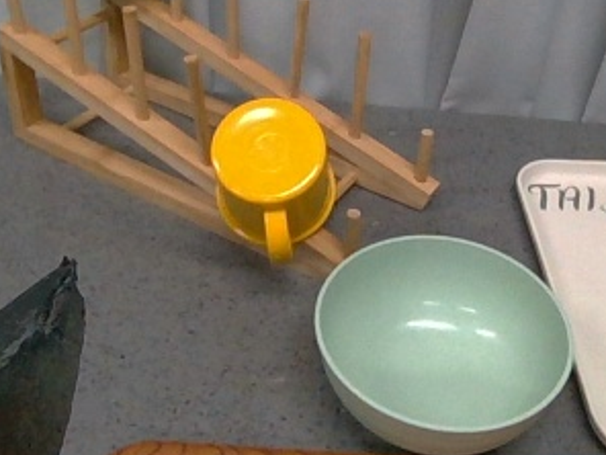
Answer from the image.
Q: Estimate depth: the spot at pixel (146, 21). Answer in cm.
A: 64.7 cm.
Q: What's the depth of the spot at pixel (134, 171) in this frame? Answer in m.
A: 0.600 m.
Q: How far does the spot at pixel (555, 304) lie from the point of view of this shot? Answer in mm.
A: 445 mm.
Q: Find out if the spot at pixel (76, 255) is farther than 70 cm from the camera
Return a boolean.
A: False
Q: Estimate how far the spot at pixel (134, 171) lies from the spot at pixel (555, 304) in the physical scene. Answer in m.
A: 0.314 m.
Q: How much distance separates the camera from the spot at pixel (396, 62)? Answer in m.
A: 0.678 m.
